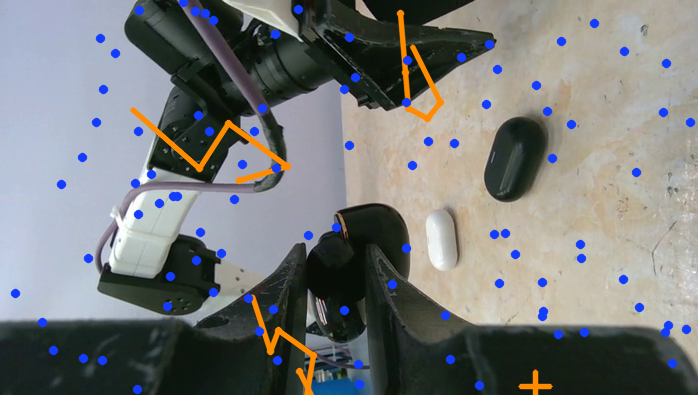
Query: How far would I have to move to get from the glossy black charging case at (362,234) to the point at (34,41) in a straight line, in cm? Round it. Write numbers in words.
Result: Ninety-nine centimetres
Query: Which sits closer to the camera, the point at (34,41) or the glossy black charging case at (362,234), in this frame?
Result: The glossy black charging case at (362,234)
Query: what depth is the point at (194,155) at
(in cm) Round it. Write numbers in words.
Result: Thirty centimetres
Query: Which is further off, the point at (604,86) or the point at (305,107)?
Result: The point at (305,107)
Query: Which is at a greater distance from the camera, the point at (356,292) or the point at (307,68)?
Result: The point at (307,68)
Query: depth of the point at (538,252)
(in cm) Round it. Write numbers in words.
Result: Twenty-seven centimetres
